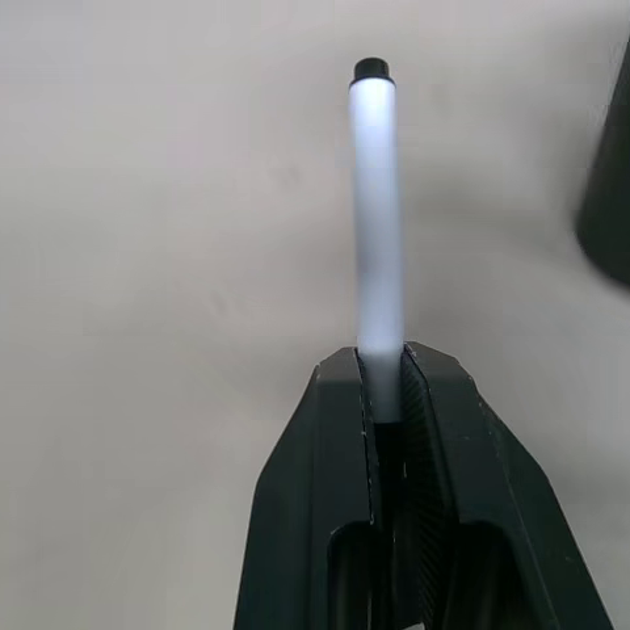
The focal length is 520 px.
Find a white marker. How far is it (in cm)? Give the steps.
Pixel: (377, 235)
Edge pixels: (371, 58), (385, 421)
Size in the image = sqrt((385 - 371)^2 + (421 - 58)^2) = 363 px
True size: about 6.4 cm
Depth = focal length * true size / size in the image = 520 * 6.4 / 363 = 9.2 cm
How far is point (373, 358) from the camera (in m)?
0.087
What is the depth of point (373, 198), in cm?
9.0
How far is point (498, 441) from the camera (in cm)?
6.7
